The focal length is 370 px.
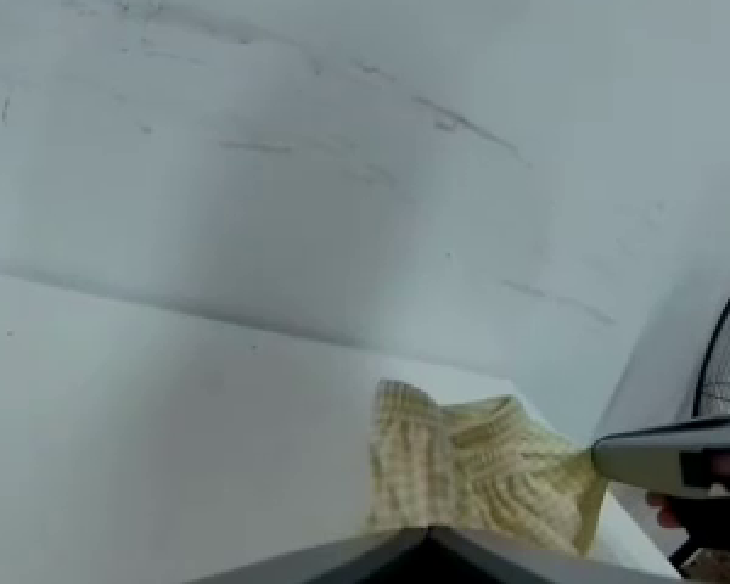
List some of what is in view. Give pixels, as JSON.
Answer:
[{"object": "pants", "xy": [480, 463]}]

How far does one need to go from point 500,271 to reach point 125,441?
16.84 inches

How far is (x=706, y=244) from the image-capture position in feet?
1.667

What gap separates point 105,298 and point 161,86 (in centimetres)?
21.8

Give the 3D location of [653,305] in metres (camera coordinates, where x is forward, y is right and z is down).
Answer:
(0.527, 0.501, 0.007)

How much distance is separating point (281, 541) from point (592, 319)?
0.532 m

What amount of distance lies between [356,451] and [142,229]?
0.990 feet

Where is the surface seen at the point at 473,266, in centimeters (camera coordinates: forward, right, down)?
(44.1, 13.2, -3.4)

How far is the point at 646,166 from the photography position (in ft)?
1.427

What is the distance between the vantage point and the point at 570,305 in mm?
490

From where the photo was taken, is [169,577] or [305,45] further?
[305,45]

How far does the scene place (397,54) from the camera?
1.138ft

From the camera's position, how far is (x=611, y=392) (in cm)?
58.2

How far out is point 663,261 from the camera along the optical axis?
49.9 centimetres

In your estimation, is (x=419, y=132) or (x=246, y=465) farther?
(x=419, y=132)

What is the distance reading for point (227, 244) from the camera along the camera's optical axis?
1.245 feet

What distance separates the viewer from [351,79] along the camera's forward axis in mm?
349
